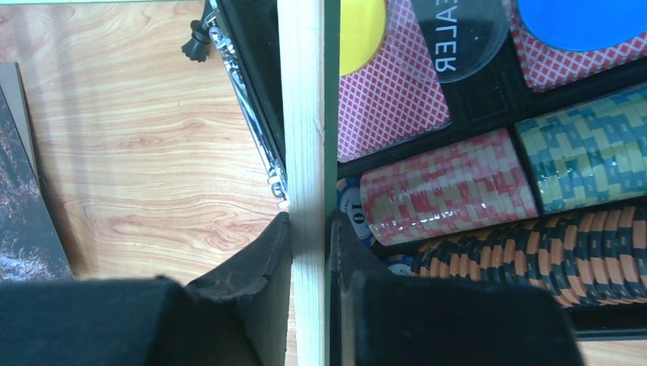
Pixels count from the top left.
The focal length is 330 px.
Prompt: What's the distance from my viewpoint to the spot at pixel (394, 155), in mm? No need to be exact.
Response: The camera is separated from the spot at pixel (394, 155) by 165 millimeters.

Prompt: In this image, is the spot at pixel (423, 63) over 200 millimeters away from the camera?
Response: No.

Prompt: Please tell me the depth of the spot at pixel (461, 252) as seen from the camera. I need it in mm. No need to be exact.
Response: From the lens, the spot at pixel (461, 252) is about 150 millimeters away.

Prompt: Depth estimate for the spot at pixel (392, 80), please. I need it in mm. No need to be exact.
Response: In camera coordinates, the spot at pixel (392, 80) has a depth of 157 millimeters.

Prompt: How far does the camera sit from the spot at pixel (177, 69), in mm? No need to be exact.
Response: Along the camera's viewing axis, the spot at pixel (177, 69) is 240 millimeters out.

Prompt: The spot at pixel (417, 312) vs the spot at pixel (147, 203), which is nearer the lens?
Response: Of the spot at pixel (417, 312) and the spot at pixel (147, 203), the one in front from the camera's view is the spot at pixel (417, 312).

